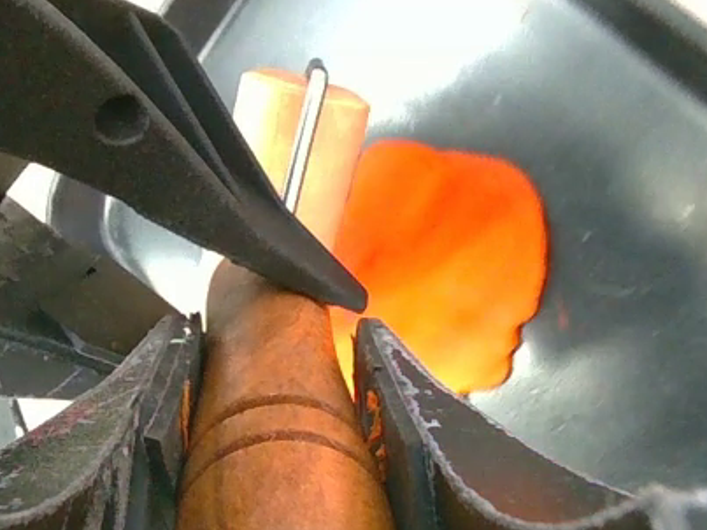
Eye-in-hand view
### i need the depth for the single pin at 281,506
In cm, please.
Approximately 8.5 cm.

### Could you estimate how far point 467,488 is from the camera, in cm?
Approximately 7.2 cm.

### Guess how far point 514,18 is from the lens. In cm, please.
Approximately 25.9 cm.

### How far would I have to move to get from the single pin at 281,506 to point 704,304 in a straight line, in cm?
Approximately 18.1 cm.

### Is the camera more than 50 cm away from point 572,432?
No.

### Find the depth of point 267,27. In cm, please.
Approximately 31.4 cm.

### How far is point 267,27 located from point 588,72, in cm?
Approximately 13.6 cm.

